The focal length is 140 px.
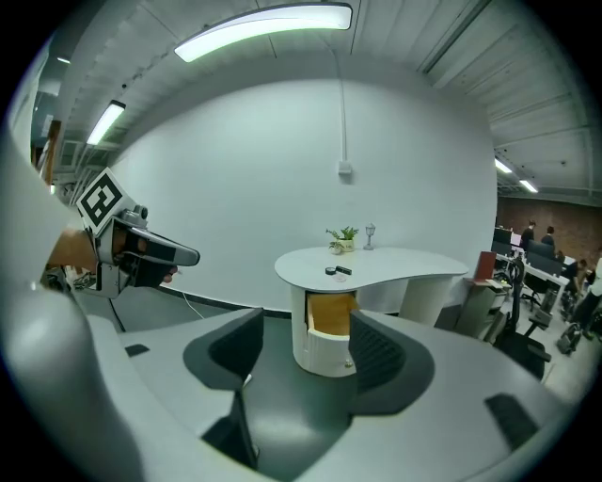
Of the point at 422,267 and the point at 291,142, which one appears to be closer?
the point at 422,267

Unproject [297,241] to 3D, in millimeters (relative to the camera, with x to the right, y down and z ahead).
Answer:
(-48, 1, 1151)

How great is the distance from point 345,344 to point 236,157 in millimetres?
1419

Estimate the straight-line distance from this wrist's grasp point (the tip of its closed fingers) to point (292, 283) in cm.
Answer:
45.8

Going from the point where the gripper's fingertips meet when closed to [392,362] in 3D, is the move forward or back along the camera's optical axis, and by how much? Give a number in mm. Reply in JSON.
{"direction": "back", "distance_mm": 58}

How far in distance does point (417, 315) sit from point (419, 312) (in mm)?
37

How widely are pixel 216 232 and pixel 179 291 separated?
3.644 feet

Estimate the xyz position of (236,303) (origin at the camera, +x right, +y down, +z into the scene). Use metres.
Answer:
(-0.709, 0.659, 1.360)

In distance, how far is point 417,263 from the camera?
2.350ft

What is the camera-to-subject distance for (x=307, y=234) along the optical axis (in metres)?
1.132

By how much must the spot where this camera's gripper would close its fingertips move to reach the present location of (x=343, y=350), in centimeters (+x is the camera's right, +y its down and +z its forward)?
(12.5, 26.8, 24.5)

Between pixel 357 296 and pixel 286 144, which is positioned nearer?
pixel 357 296

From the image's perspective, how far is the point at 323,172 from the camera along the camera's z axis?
1.022 m

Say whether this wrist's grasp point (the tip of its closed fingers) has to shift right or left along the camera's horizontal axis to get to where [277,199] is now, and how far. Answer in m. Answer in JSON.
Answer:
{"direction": "left", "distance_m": 0.205}

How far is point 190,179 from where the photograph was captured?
1.137m

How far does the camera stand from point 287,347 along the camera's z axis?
3.333ft

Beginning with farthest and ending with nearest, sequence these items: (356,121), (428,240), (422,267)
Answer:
(428,240) → (356,121) → (422,267)

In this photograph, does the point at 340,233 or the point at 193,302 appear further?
the point at 193,302

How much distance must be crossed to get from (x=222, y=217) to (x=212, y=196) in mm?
232

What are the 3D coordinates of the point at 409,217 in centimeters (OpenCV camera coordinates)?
(88.0, -19.5, 101.9)

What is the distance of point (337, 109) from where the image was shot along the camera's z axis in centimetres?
89.9

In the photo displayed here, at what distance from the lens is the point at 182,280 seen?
4.582 feet

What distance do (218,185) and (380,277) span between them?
139.3 centimetres

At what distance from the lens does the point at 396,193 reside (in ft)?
3.256

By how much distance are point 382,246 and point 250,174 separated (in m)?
1.237

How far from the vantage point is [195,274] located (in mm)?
1350

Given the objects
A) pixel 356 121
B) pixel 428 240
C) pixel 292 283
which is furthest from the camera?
pixel 428 240
